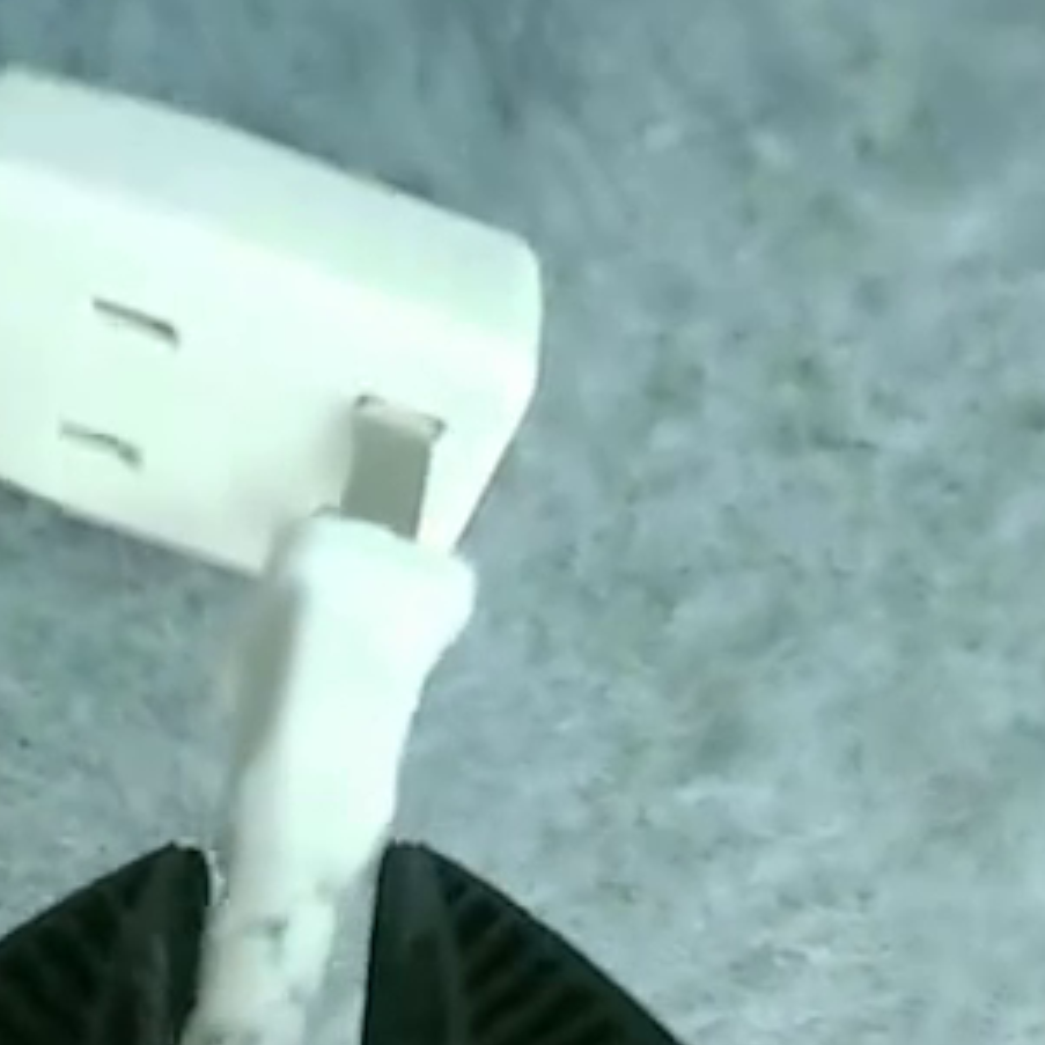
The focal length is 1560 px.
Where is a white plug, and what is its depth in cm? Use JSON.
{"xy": [151, 307], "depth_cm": 12.1}
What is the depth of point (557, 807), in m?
0.174
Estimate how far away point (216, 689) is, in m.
0.167
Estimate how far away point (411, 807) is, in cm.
17.6
